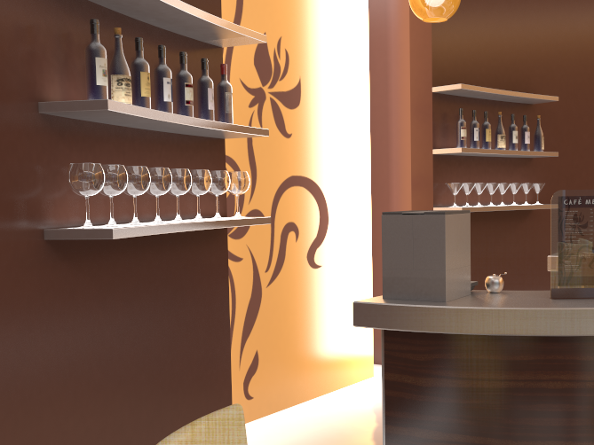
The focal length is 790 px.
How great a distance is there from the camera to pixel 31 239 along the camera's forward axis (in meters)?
2.62

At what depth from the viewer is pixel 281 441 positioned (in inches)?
189

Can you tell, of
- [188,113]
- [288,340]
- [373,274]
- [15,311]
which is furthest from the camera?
[373,274]

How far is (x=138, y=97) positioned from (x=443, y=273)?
4.40 feet

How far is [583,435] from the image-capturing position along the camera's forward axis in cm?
275

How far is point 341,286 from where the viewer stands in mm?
6099

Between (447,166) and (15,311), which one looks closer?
(15,311)

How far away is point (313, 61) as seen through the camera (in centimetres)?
581

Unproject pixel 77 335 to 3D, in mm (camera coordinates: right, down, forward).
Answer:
(-788, 409, 2882)

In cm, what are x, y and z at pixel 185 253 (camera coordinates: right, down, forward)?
(-51, 14, 363)

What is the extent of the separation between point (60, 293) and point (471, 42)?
4182 mm

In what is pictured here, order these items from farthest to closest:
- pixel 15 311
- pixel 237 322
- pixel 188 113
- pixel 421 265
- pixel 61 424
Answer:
1. pixel 237 322
2. pixel 188 113
3. pixel 421 265
4. pixel 61 424
5. pixel 15 311

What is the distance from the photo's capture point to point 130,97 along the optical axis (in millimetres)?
2967

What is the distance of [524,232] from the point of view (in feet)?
21.1

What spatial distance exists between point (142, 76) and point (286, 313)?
9.23 feet

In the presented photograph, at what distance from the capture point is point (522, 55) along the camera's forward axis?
6.38 m

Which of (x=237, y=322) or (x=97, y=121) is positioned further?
(x=237, y=322)

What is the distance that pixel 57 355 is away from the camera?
275 centimetres

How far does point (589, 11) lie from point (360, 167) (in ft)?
8.33

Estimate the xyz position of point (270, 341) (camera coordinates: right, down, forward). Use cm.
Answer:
(-18, 82, 543)

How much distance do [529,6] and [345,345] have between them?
3147 millimetres

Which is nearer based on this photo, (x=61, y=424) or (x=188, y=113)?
(x=61, y=424)

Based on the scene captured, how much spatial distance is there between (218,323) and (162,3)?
1575 millimetres
